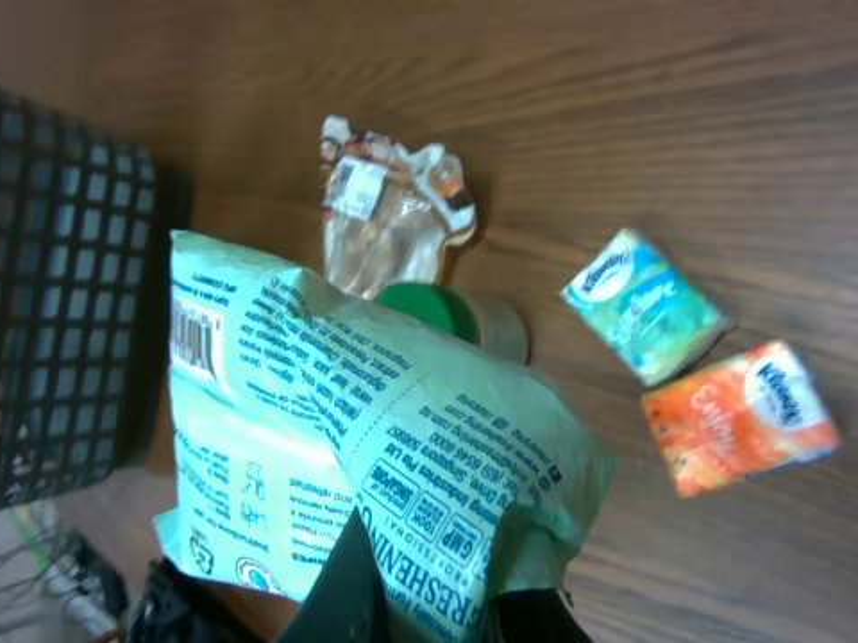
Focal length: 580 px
Q: Can you tell me if the orange snack bag at (739, 418) is too wide for a gripper that opens to 2.7 cm?
1) No
2) Yes
A: 2) Yes
Q: If the robot picked up the orange snack bag at (739, 418), which way would it have to carry it in the image to reach the teal packet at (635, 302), down or up?
1) down
2) up
A: 2) up
Q: left or right: which way must the orange snack bag at (739, 418) shift to be centred horizontally in the frame?
1) left
2) right
A: 1) left
Q: Considering only width, is the teal packet too wide to pass between fingers opened to 2 cm?
1) No
2) Yes
A: 2) Yes
